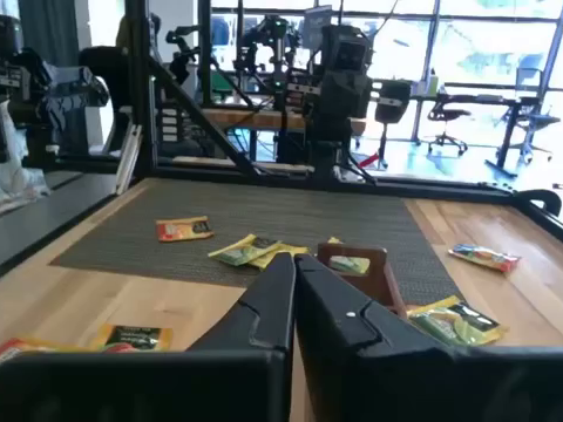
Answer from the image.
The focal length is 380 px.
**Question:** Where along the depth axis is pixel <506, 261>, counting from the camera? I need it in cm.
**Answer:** about 52.2 cm

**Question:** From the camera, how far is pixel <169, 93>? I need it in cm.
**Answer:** about 71.8 cm

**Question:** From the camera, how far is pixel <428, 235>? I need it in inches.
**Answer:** about 23.4 in

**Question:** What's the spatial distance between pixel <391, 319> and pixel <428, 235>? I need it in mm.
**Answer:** about 564 mm

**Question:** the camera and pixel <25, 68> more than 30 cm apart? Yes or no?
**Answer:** yes

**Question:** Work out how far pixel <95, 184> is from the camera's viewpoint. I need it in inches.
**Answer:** about 29.7 in

